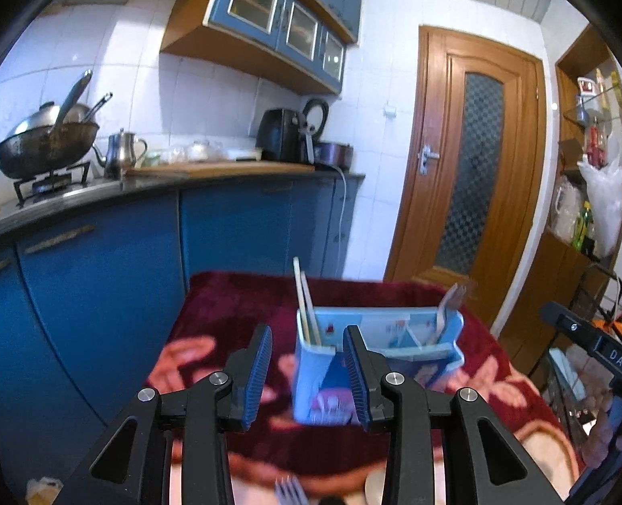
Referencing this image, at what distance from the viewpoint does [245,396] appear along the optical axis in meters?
0.068

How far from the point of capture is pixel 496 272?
4.011 feet

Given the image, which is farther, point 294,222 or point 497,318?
point 497,318

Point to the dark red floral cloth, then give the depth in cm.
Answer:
(234,306), 39.7 cm

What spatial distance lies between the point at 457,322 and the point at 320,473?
22.4cm

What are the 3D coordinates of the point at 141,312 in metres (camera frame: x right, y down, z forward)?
(-0.382, 0.128, 0.450)

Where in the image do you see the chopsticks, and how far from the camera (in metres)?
[305, 309], 0.230 metres

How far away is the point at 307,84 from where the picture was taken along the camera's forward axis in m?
1.214

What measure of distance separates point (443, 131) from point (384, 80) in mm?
493

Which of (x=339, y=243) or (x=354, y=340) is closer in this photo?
(x=354, y=340)

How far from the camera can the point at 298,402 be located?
0.216 metres

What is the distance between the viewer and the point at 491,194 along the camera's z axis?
1.139m

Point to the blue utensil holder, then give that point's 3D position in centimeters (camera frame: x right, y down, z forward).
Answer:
(314, 377), at (0.3, 10.7, 19.4)

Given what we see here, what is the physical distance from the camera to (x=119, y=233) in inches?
14.62

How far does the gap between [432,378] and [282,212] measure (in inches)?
29.83

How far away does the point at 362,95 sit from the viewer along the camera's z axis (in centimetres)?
133.2

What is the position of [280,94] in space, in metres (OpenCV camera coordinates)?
(-0.185, -0.992, 1.313)

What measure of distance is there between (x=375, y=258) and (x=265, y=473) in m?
1.543

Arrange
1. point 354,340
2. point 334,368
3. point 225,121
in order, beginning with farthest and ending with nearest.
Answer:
1. point 225,121
2. point 334,368
3. point 354,340

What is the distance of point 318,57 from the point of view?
1031 mm
